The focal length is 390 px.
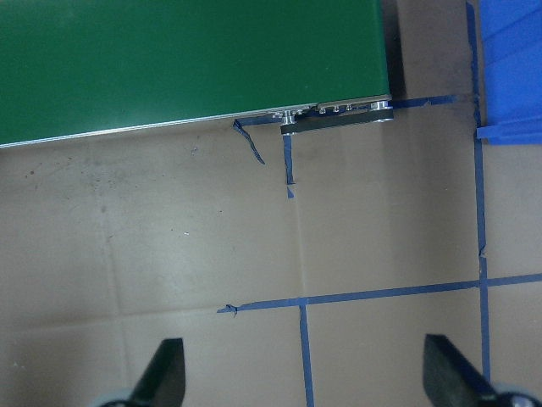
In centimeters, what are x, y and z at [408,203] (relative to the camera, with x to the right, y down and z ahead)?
(17.5, -0.1, 50.7)

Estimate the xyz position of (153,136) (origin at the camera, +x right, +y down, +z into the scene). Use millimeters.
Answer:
(-151, -84, 500)

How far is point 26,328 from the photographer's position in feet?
1.744

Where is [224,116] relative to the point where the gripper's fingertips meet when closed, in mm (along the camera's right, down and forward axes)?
(-64, -151, 265)

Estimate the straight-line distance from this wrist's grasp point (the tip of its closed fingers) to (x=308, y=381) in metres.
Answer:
0.419

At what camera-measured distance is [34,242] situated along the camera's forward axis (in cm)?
51.8

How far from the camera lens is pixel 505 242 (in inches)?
20.12

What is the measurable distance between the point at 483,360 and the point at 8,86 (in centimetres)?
67.6

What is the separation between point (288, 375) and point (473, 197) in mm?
338

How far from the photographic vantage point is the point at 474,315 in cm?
52.3

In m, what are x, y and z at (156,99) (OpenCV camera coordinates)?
(-0.126, -0.112, 0.425)

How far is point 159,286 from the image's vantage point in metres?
0.523

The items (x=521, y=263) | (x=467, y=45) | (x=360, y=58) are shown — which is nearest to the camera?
(x=360, y=58)

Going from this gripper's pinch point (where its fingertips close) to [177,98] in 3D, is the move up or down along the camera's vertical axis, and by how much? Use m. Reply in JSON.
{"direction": "up", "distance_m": 0.170}

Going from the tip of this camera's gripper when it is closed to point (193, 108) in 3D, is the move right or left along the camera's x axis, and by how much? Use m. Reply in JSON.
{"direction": "left", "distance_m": 0.097}

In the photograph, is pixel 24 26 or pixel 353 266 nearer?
pixel 24 26

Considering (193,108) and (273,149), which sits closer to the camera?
(193,108)

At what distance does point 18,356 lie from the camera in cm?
53.6

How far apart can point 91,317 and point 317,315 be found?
0.302m

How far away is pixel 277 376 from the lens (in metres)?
0.535

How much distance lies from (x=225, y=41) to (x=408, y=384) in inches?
19.42

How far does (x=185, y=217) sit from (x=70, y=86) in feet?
0.650

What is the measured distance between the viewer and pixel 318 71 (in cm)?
42.0

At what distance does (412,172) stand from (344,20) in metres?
0.204

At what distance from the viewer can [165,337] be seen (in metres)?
0.531

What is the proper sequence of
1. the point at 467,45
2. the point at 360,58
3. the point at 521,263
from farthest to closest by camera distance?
the point at 521,263 → the point at 467,45 → the point at 360,58
